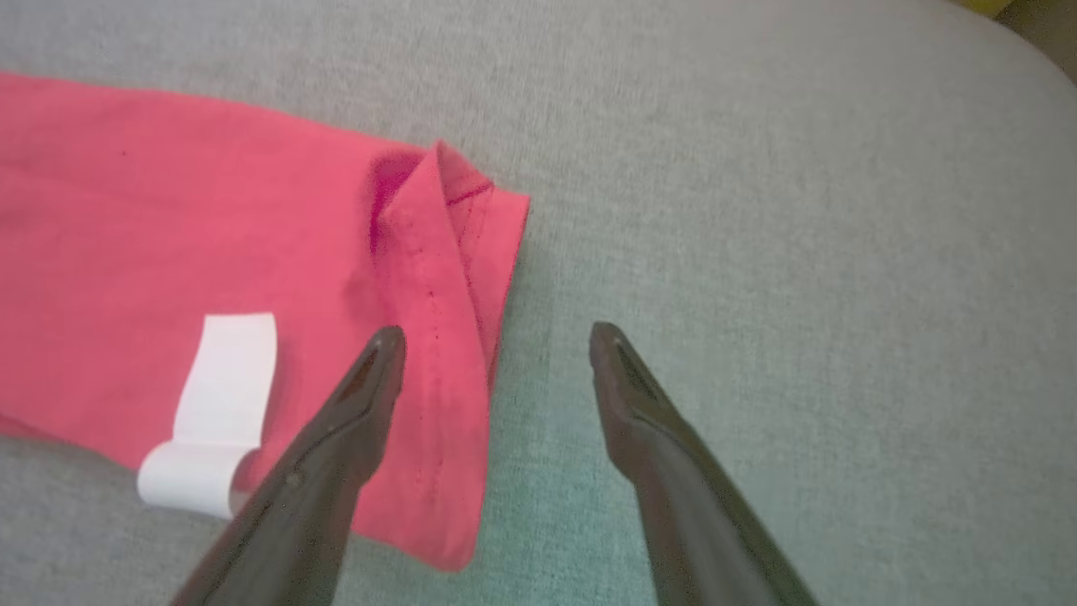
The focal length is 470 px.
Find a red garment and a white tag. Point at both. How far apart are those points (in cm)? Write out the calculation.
Red garment: pixel (106, 213), depth ≈ 14.6 cm
White tag: pixel (187, 471), depth ≈ 10.7 cm
Offset in the image plane ≈ 8.5 cm
Depth offset = 14.6 - 10.7 = 3.9 cm
Straight-line distance = sqrt(offset in the image plane^2 + depth offset^2) = sqrt(8.5^2 + 3.9^2) = 9.4 cm
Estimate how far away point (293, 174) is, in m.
0.15
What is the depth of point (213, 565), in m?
0.06
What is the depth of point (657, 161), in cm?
18.4
